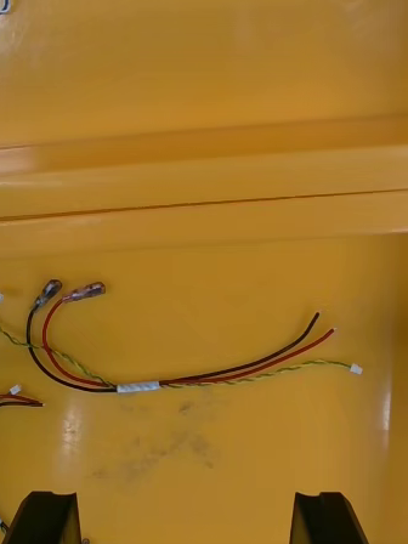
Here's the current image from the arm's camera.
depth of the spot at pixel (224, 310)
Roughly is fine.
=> 25 centimetres, roughly.
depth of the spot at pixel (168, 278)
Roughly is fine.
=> 24 centimetres, roughly.
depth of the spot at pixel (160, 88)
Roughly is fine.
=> 21 centimetres, roughly.
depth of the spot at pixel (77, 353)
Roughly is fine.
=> 26 centimetres, roughly.
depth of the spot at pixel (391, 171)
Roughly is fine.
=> 16 centimetres, roughly.
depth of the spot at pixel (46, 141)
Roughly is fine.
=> 22 centimetres, roughly.
